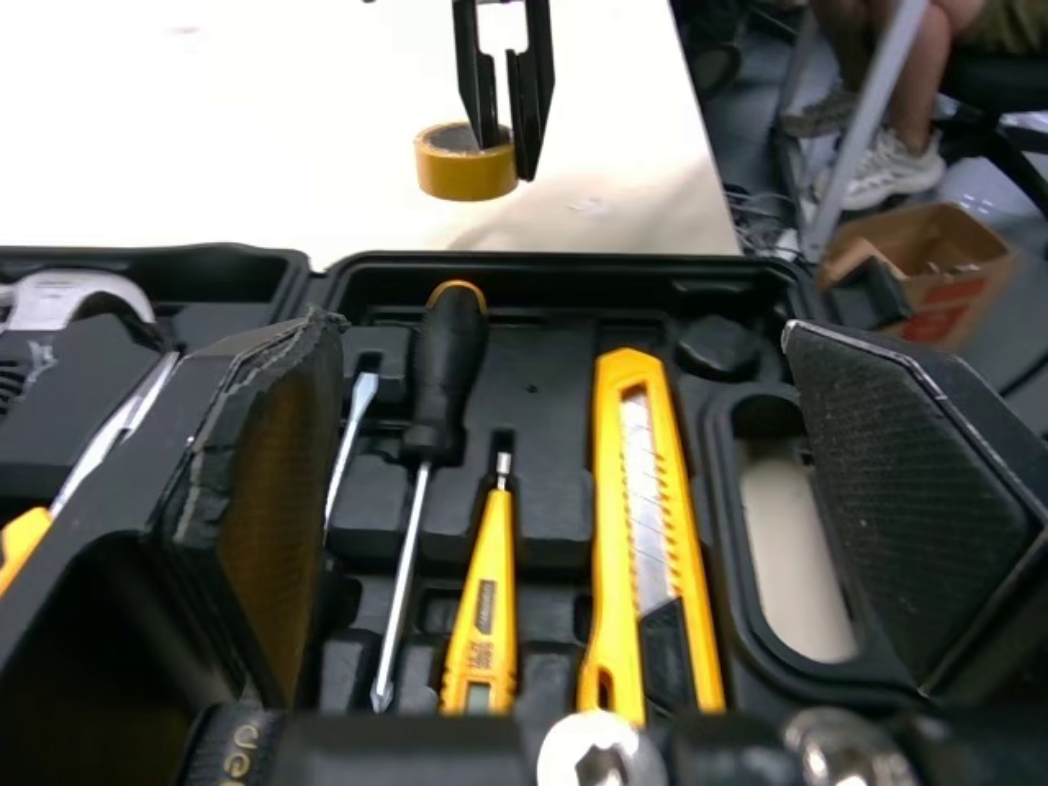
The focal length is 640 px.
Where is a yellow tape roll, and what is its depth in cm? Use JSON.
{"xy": [456, 171], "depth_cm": 24.3}
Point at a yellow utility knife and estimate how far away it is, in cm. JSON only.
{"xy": [652, 642], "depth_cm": 16.1}
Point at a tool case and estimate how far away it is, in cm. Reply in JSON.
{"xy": [161, 614], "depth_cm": 5.7}
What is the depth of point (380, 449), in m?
0.207
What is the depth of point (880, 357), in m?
0.076
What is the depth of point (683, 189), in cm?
33.4
